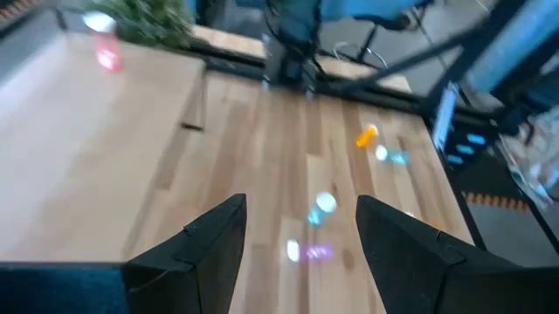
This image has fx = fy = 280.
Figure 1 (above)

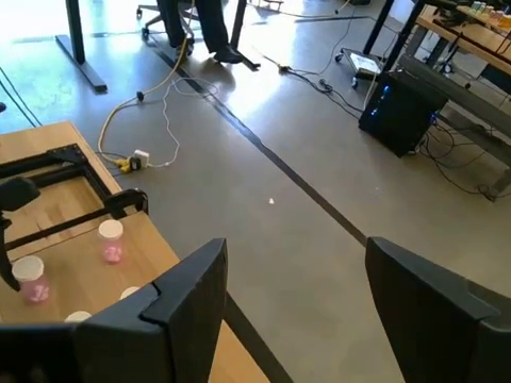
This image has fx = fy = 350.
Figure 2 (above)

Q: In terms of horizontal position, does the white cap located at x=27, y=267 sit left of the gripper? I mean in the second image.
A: yes
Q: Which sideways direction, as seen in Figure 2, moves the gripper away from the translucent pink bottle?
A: right
